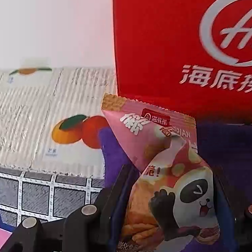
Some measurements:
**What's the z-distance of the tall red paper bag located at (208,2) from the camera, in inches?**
Roughly 4.9 inches

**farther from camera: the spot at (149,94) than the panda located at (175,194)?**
Yes

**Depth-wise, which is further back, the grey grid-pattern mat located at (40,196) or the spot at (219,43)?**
The grey grid-pattern mat located at (40,196)

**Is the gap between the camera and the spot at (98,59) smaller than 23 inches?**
Yes

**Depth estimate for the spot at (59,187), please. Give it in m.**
Roughly 0.221 metres

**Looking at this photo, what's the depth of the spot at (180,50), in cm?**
Roughly 17.0 centimetres

